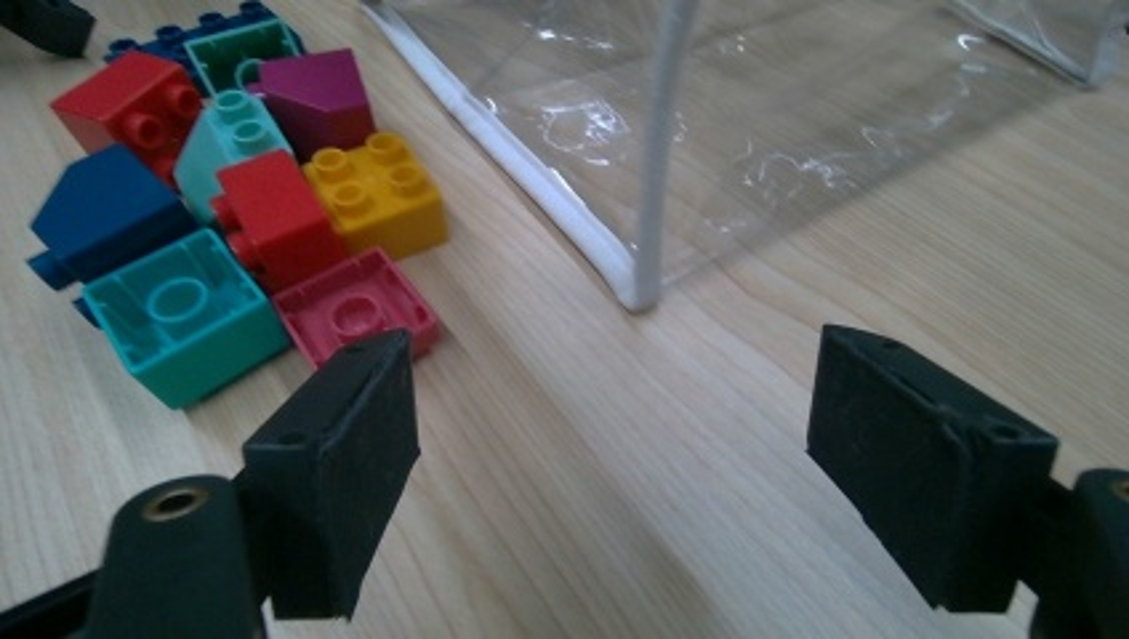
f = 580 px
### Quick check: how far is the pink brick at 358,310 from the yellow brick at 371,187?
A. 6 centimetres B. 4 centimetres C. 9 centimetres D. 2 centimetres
B.

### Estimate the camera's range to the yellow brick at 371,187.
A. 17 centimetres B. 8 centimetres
A.

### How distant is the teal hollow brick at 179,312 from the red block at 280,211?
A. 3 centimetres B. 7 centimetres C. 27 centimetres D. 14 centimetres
A.

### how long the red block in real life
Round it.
4 centimetres

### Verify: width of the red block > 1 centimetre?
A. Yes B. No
A.

